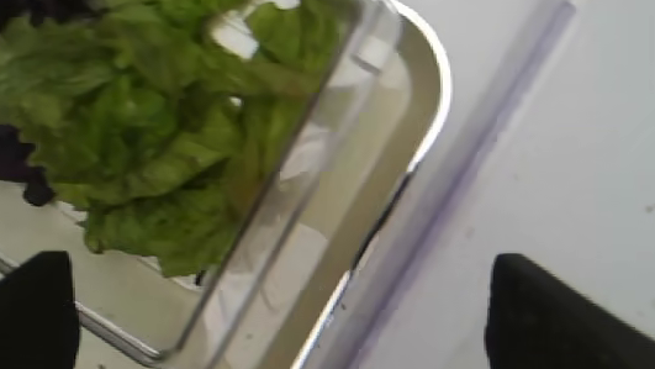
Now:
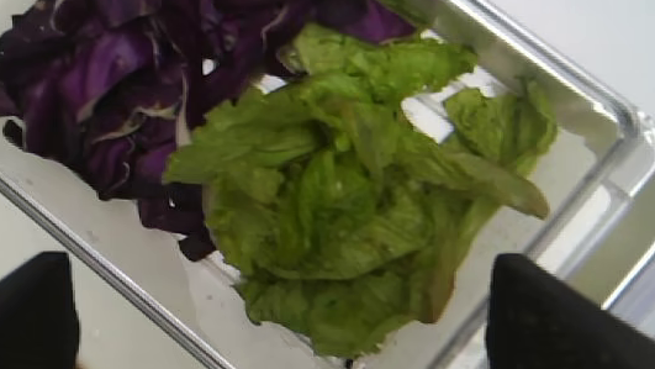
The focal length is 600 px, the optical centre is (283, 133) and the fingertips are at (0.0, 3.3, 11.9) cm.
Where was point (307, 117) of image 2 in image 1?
[88, 43]
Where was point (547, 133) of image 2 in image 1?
[320, 28]
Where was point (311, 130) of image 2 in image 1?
[108, 59]
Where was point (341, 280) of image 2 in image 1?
[159, 197]
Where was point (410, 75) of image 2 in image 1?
out of view
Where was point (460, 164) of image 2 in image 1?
[255, 72]
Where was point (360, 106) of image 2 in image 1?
[149, 29]
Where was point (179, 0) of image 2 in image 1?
out of view
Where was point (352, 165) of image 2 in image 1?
[151, 87]
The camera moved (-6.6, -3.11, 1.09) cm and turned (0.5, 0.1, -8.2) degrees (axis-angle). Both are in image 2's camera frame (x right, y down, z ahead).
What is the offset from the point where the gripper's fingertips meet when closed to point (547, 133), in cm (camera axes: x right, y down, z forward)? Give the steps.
In image 1: (320, 28)
Lens distortion: small
Corrected for the turn = (320, 28) rotated by (-0.5, -0.1, 8.2) degrees = (333, 40)
Parallax in x = 333 - 547 = -214 px
Pixels from centre = 333 - 283 = 50 px
Depth = (focal length · move right - pixels from centre · move ahead) / parallax = (600 · (-6.6) - 50 · 1.09) / (-214) = (-3960 - 54.5) / (-214) = -4014.5 / (-214) = 18.8 cm
Right of the camera = (x - centre x) · depth / focal length = (547 - 283) · 18.8 / 600 = 8.3 cm
Down from the camera = (y - centre y) · depth / focal length = (133 - 133) · 18.8 / 600 = 0.0 cm
From the fingertips = (right, down, depth) - fingertips = (8.3, 0.0, 18.8) - (0.0, 3.3, 11.9) = (8.3, -3.3, 6.9) cm
Between the fingers? no
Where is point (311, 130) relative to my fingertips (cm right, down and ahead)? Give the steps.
In image 1: (108, 59)
Lens distortion: small
Corrected for the turn = (108, 59) rotated by (-0.5, -0.1, 8.2) degrees = (119, 40)
Parallax in x = 119 - 311 = -192 px
Pixels from centre = 119 - 283 = -164 px
Depth = (focal length · move right - pixels from centre · move ahead) / parallax = (600 · (-6.6) - (-164) · 1.09) / (-192) = (-3960 - (-178.76)) / (-192) = -3781.24 / (-192) = 19.7 cm
Right of the camera = (x - centre x) · depth / focal length = (311 - 283) · 19.7 / 600 = 0.9 cm
Down from the camera = (y - centre y) · depth / focal length = (130 - 133) · 19.7 / 600 = -0.1 cm
From the fingertips = (right, down, depth) - fingertips = (0.9, -0.1, 19.7) - (0.0, 3.3, 11.9) = (0.9, -3.4, 7.8) cm
Between the fingers? no
